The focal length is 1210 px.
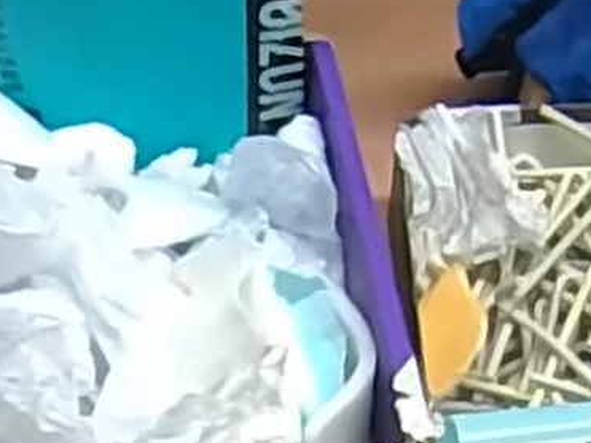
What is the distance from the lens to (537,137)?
0.81 meters

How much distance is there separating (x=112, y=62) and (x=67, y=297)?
16.0 centimetres

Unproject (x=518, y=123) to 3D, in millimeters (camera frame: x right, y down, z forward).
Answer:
(149, -66, 803)

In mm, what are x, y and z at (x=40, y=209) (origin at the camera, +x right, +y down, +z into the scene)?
(-127, -6, 626)

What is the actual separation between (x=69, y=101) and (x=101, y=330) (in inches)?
6.59

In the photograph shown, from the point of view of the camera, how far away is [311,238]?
0.69 m

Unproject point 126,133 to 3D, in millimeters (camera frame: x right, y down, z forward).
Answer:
(-104, -54, 765)

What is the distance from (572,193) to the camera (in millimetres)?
783

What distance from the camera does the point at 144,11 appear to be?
70.9cm

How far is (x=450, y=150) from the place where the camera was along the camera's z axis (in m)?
0.75

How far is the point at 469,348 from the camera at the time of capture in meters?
0.69

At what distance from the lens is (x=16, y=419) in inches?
21.62

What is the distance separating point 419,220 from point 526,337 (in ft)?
0.32

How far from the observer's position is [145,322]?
2.113ft

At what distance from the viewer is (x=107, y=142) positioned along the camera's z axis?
752 millimetres

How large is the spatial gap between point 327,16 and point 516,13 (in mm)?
327

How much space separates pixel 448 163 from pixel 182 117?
0.550 feet
